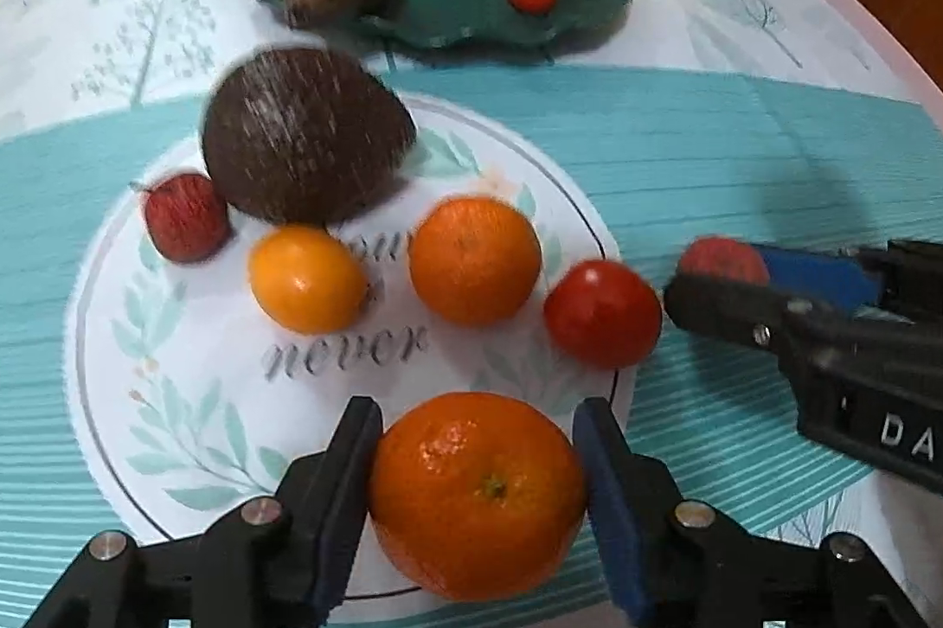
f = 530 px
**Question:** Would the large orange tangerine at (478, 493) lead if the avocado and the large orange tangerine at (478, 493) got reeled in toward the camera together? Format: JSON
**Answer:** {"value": "yes"}

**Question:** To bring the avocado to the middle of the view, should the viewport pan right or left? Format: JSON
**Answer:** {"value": "left"}

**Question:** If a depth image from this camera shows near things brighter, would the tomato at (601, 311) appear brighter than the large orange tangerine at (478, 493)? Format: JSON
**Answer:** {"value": "no"}

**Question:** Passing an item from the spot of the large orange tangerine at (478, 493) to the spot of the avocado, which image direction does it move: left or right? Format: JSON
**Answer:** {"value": "left"}

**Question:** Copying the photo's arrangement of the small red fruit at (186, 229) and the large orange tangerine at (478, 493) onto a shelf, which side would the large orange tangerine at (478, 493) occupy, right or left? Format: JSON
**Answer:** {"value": "right"}

